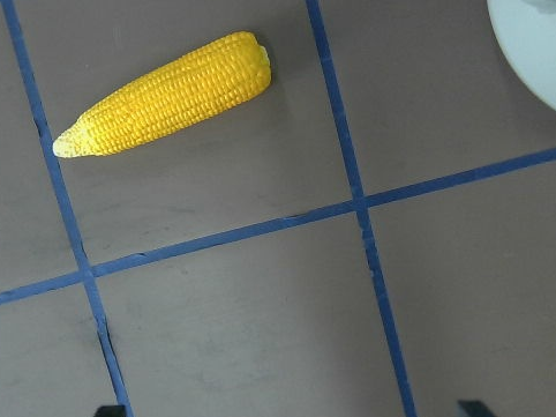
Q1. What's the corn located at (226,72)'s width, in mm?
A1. 47mm

